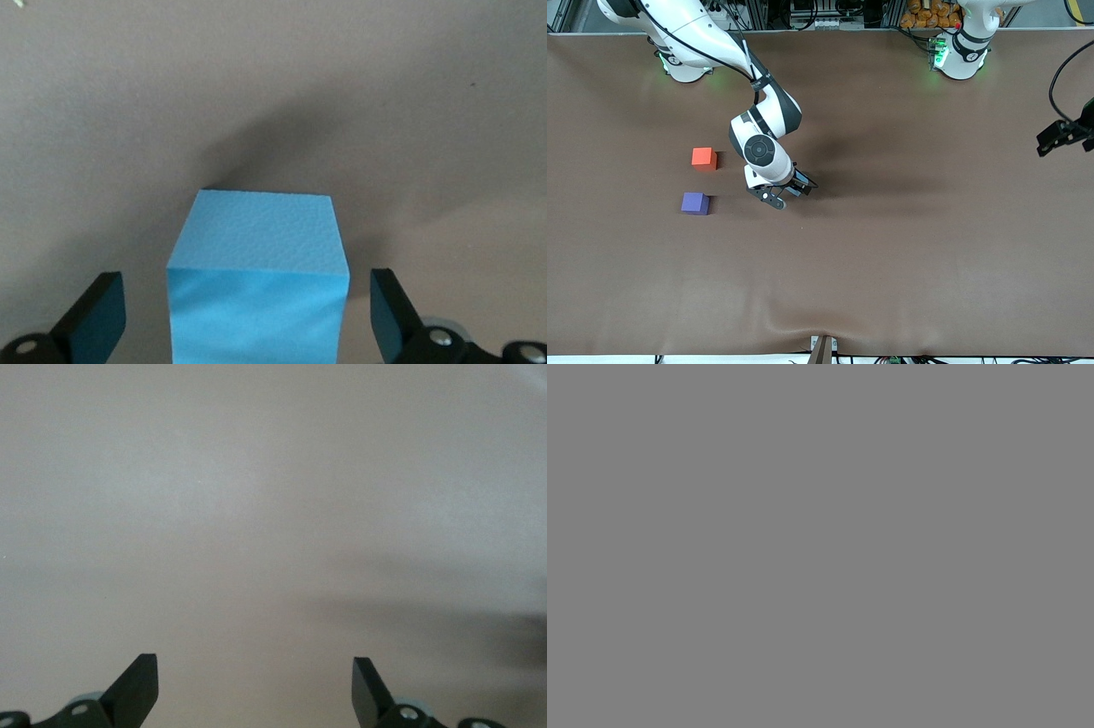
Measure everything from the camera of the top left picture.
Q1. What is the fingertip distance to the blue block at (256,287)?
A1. Approx. 3.2 centimeters.

